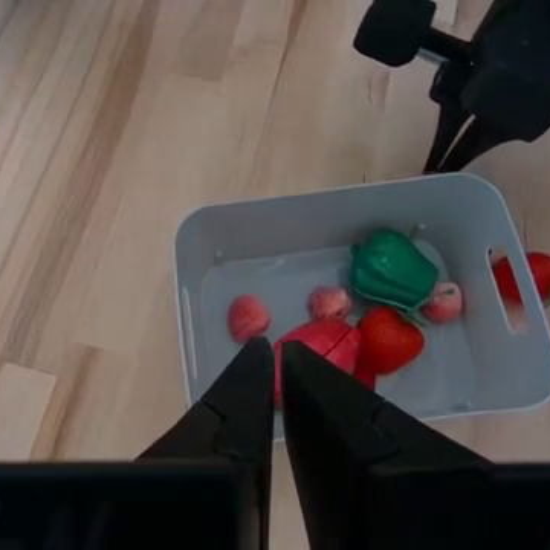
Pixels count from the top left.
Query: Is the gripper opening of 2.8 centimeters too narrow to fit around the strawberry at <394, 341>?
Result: yes
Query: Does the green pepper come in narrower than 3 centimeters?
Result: no
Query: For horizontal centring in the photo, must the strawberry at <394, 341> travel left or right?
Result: left
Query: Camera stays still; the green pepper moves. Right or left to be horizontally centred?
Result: left
